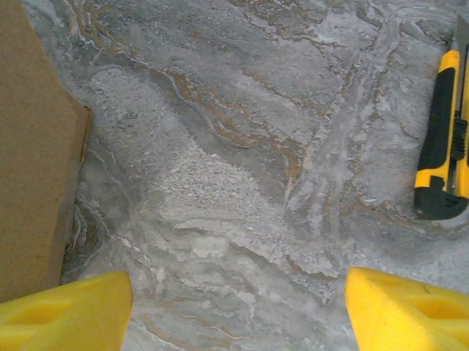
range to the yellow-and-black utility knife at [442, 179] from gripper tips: 19.0 cm
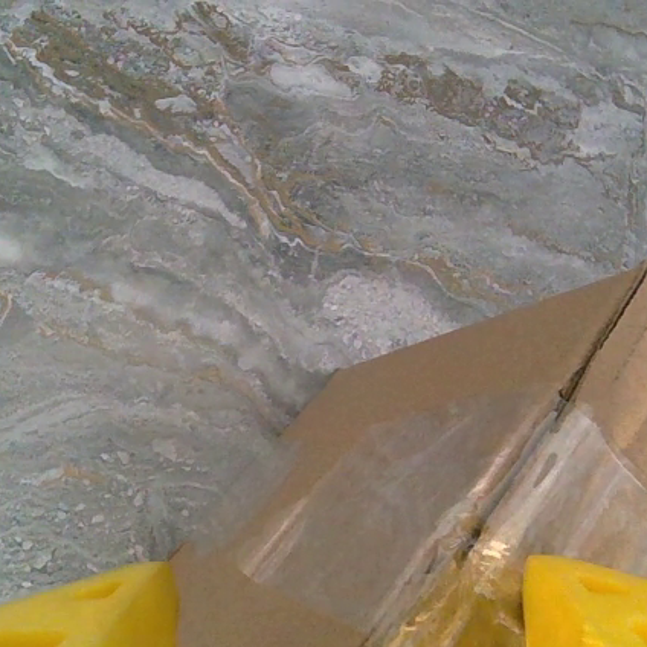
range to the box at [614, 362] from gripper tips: 6.4 cm
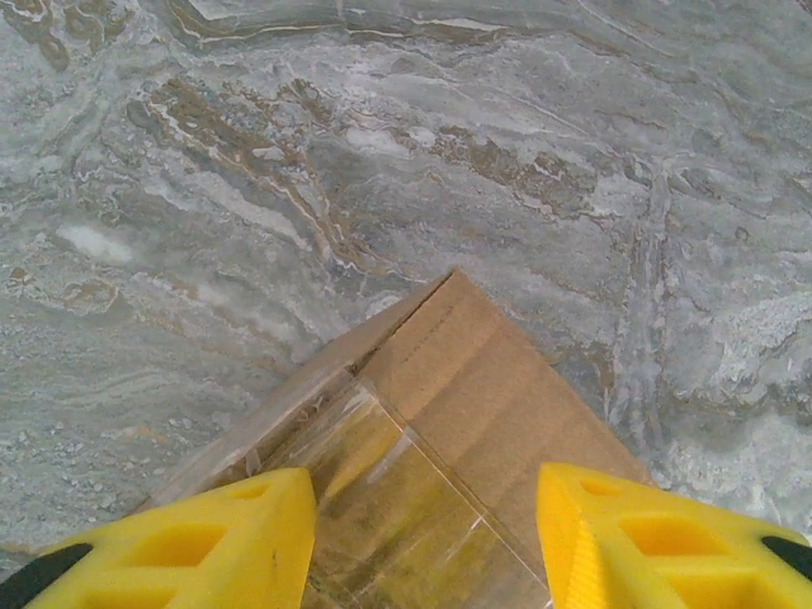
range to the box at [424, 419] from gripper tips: 1.4 cm
